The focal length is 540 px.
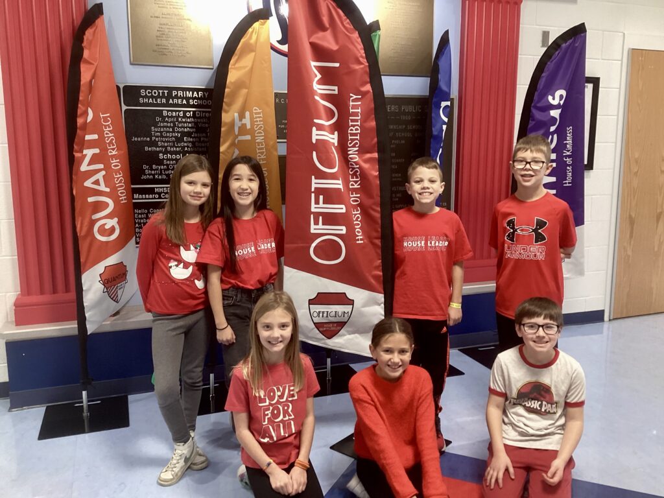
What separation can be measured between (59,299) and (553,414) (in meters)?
2.39

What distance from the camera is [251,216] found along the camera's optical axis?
7.53 feet

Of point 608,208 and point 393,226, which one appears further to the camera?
point 608,208

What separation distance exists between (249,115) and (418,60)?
1.26 meters

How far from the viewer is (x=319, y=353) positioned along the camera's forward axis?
10.6 ft

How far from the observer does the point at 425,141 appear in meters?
3.28

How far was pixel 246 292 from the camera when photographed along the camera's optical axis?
225cm

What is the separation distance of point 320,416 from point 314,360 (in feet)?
1.95

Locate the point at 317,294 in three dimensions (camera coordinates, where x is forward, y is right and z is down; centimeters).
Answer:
(243, -7, 21)

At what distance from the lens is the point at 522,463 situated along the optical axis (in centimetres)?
189

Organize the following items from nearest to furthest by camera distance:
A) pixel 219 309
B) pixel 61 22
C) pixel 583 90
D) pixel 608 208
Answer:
1. pixel 219 309
2. pixel 61 22
3. pixel 583 90
4. pixel 608 208

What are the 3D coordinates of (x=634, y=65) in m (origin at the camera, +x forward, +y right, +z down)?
(3.91, 2.21, -1.34)

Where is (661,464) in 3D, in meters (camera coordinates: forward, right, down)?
(2.26, 1.38, 0.91)

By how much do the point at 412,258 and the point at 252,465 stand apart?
1.06 meters

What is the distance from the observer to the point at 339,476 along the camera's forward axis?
7.07ft

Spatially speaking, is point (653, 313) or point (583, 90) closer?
point (583, 90)

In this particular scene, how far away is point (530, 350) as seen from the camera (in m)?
1.94

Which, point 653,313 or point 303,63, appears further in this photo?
point 653,313

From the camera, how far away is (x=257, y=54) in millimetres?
2668

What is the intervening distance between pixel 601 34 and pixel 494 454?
324 centimetres

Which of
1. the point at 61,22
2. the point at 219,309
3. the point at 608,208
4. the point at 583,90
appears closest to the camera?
the point at 219,309

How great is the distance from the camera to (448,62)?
3.15 m

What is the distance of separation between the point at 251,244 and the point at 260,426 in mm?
780
